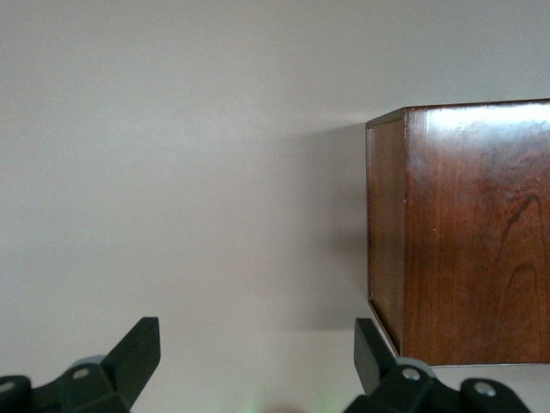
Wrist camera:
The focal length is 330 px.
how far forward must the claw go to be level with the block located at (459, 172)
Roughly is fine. Close to 25 cm.
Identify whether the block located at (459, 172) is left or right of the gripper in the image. Right, as far as I can tell.
